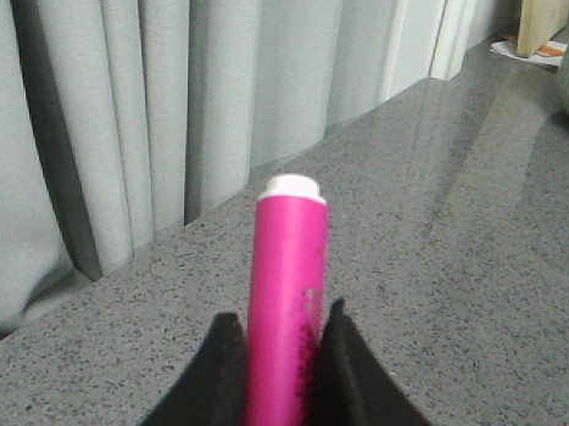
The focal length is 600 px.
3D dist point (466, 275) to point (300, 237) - 0.302 m
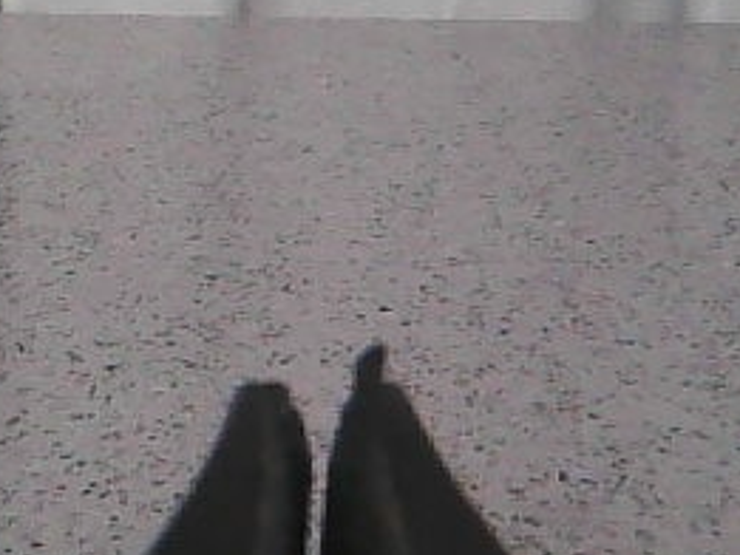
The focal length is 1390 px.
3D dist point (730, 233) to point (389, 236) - 0.100 m
